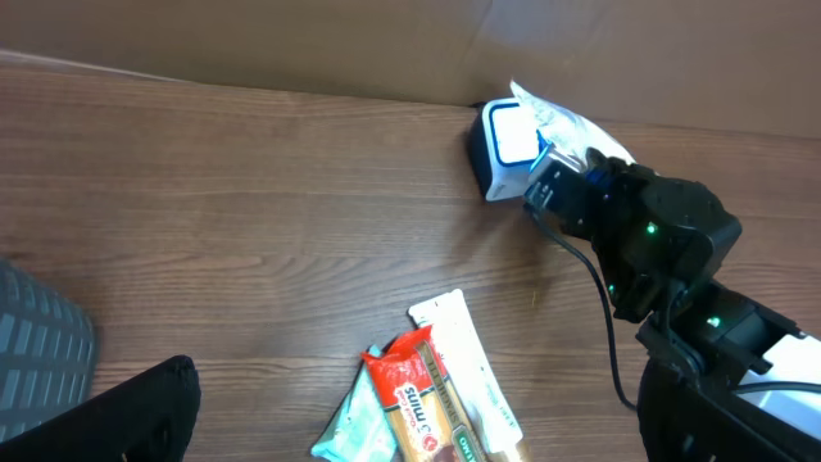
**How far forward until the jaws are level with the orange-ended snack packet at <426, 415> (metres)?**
0.247 m

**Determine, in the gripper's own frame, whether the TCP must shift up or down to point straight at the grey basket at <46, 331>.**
down

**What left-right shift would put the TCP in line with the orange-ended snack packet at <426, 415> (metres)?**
0.014 m right

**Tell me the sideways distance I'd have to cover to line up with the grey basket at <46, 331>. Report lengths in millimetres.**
314 mm left

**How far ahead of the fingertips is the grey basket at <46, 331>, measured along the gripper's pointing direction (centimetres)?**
20.8 cm

